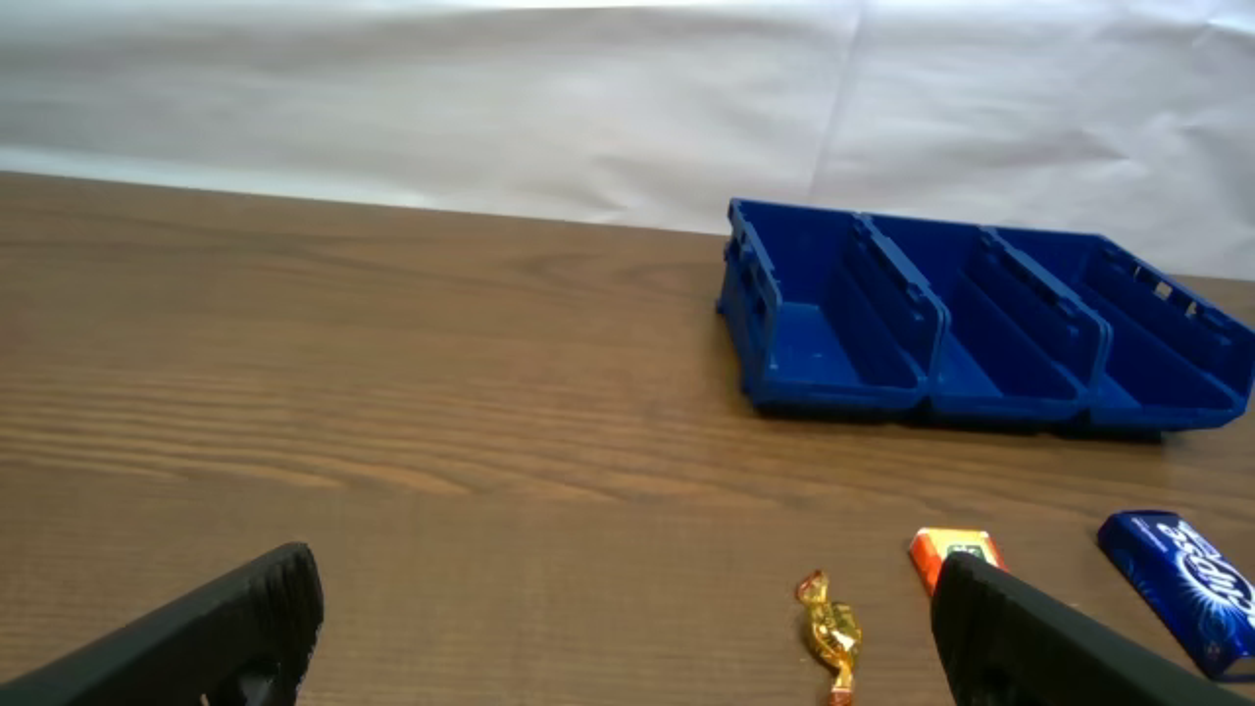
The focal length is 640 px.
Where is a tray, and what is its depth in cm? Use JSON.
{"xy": [834, 389], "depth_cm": 36.9}
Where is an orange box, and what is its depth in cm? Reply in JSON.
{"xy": [938, 540], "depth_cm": 30.7}
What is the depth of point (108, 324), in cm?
40.1
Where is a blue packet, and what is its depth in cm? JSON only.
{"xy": [1181, 581], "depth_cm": 28.4}
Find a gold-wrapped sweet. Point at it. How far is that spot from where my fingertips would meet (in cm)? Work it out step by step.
Where the fingertips would meet: at (615, 590), depth ≈ 9.6 cm
Gold-wrapped sweet: at (828, 632), depth ≈ 26.2 cm
Forward = object depth − fingertip depth = 26.2 − 9.6 = 16.6 cm
Right of the fingertips ≈ 8.9 cm
Down from the fingertips ≈ 7.9 cm
Total distance = √(forward² + right² + down²) = √(16.6² + 8.9² + 7.9²) = 20.4 cm
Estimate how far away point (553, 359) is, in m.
0.419
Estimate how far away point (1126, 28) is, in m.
0.504
